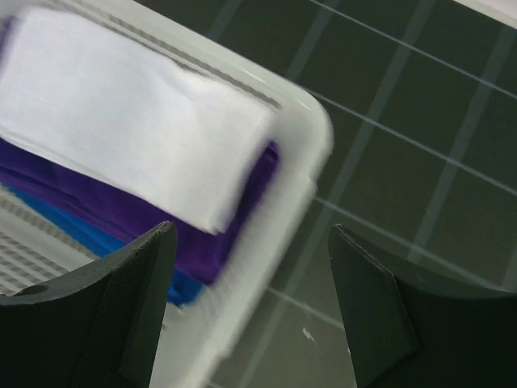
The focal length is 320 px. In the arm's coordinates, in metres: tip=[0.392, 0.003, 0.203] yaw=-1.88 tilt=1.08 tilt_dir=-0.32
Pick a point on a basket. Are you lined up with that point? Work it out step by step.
Basket: at (202, 331)
Going straight down, the gripper lands at: (251, 244)
Gap right in the picture ≈ -0.038 m
Gap up in the picture ≈ -0.067 m
Picture right, in the arm's axes = (cos(yaw), sin(yaw)) = (cos(-1.88), sin(-1.88)) = (-0.304, -0.953)
Picture up, in the arm's axes = (-sin(yaw), cos(yaw)) = (0.953, -0.304)
Move = gap right * picture right + gap up * picture up = -0.038 * (-0.304, -0.953) + (-0.067) * (0.953, -0.304) = (-0.052, 0.057) m
New position = tip + move = (0.392, 0.003) + (-0.052, 0.057) = (0.340, 0.060) m
Distance to move = sqrt((-0.052)^2 + 0.057^2) = 0.077 m
Lined up (within 0.02 m)? 0.077 >= 0.02, so no
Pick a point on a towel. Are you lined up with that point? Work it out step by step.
Towel: at (94, 103)
Going straight down, the gripper lands at: (251, 244)
Gap right in the picture ≈ -0.140 m
Gap up in the picture ≈ 0.125 m
Picture right, in the arm's axes = (cos(yaw), sin(yaw)) = (cos(-1.88), sin(-1.88)) = (-0.304, -0.953)
Picture up, in the arm's axes = (-sin(yaw), cos(yaw)) = (0.953, -0.304)
Move = gap right * picture right + gap up * picture up = -0.140 * (-0.304, -0.953) + 0.125 * (0.953, -0.304) = (0.162, 0.095) m
New position = tip + move = (0.392, 0.003) + (0.162, 0.095) = (0.554, 0.098) m
Distance to move = sqrt(0.162^2 + 0.095^2) = 0.188 m
Lined up (within 0.02 m)? 0.188 >= 0.02, so no
